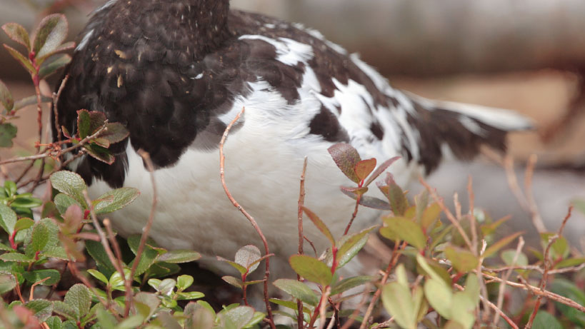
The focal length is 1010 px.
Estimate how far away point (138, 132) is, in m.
0.425
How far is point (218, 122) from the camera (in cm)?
42.5
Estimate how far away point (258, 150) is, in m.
0.424
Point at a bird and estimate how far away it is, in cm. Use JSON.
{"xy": [224, 80], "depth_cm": 43.4}
